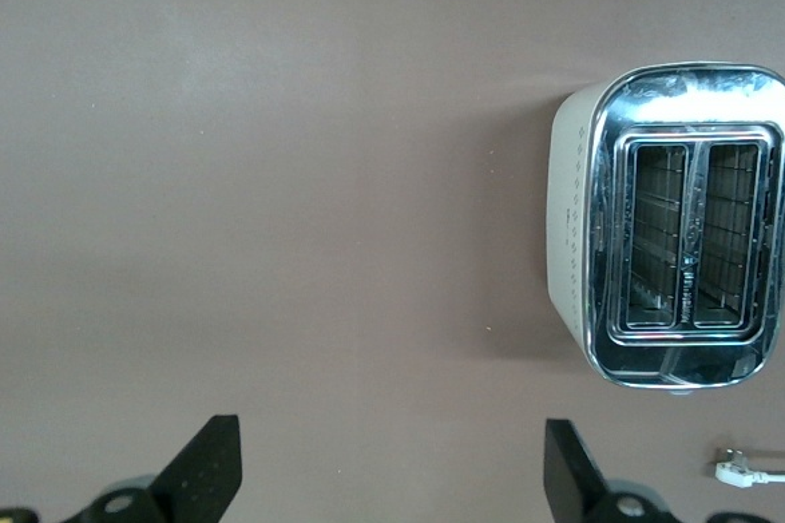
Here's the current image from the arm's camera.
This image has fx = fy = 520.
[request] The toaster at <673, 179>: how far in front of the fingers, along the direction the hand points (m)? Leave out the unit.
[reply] 0.238
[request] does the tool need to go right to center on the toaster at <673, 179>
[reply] Yes.
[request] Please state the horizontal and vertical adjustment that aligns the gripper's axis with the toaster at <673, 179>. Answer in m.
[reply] 0.197 right, 0.080 up
